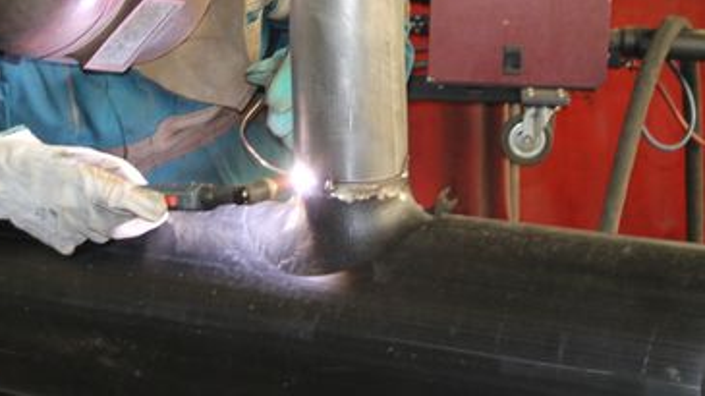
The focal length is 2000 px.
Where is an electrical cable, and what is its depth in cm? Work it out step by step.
Pixel: (636, 122)
Edges: (603, 230), (669, 16)
Size in the image = sqrt((669 - 603)^2 + (230 - 16)^2) = 224 px
True size: about 34.6 cm
Depth = focal length * true size / size in the image = 2000 * 34.6 / 224 = 308.9 cm
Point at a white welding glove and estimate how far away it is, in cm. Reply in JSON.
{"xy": [58, 192], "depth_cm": 235.8}
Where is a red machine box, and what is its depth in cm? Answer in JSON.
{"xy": [516, 2], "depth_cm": 310.0}
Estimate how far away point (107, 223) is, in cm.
230.3
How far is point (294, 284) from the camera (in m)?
2.147
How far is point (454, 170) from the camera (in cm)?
370.2
